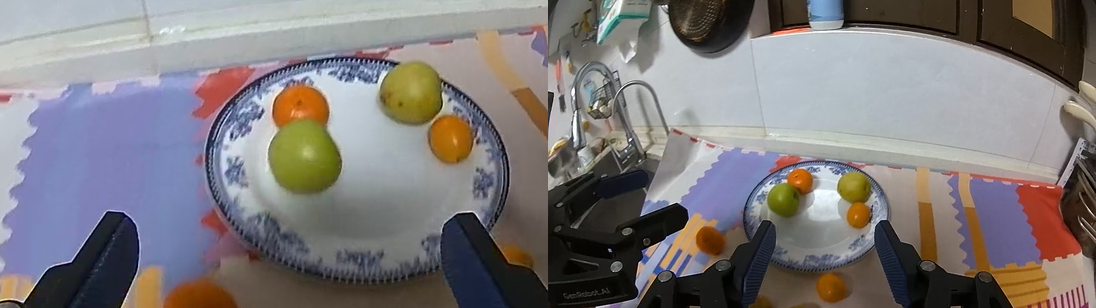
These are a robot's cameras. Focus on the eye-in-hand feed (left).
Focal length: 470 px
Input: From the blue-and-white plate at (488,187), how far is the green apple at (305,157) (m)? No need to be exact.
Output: Approximately 0.13 m
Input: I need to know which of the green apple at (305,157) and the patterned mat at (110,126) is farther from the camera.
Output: The patterned mat
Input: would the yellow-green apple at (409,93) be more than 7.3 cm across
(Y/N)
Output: N
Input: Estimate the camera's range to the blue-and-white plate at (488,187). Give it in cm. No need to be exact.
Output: Approximately 30 cm
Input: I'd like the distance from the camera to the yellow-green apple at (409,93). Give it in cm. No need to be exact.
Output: Approximately 34 cm
